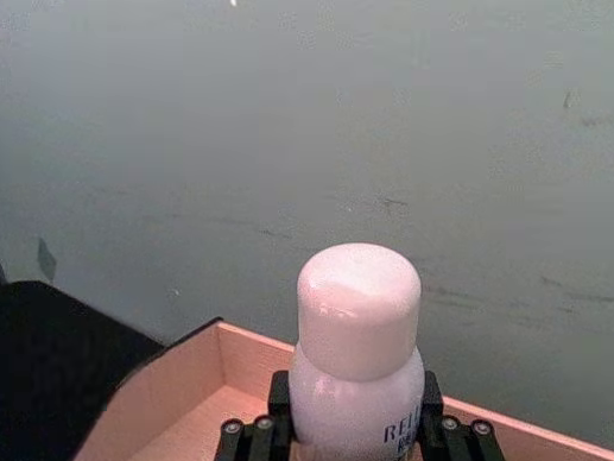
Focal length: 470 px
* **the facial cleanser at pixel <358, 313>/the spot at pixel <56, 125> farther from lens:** spot at pixel <56, 125>
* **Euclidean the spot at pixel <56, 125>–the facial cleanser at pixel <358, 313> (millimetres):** 592
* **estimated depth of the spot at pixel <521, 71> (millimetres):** 244
